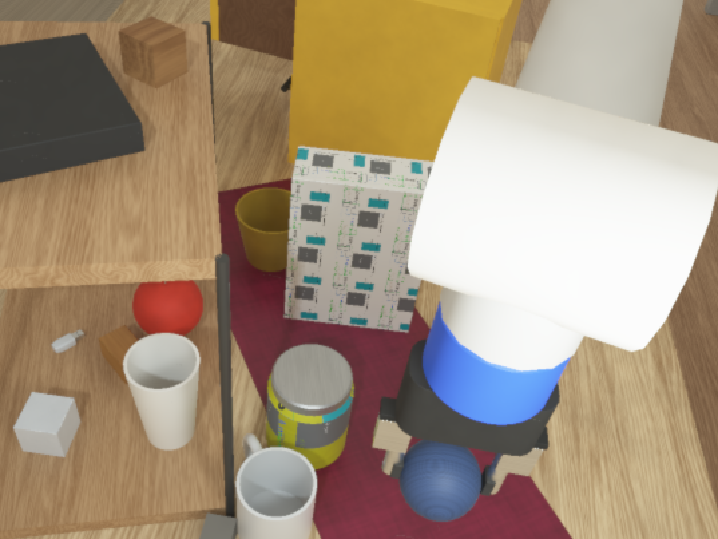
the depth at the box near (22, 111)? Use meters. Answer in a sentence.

Relative to the camera, the box near (22, 111) sits at a depth of 0.479 meters.

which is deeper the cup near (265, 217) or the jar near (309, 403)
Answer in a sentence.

Given the cup near (265, 217) and the jar near (309, 403), the farther one from the lens is the cup.

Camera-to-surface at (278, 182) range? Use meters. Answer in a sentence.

The camera is separated from the surface at (278, 182) by 1.041 meters.

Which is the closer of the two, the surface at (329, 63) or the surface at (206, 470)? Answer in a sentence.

Between the surface at (329, 63) and the surface at (206, 470), the one that comes first in depth is the surface at (206, 470).

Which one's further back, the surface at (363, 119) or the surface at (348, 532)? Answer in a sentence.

Between the surface at (363, 119) and the surface at (348, 532), the one lying at greater depth is the surface at (363, 119).

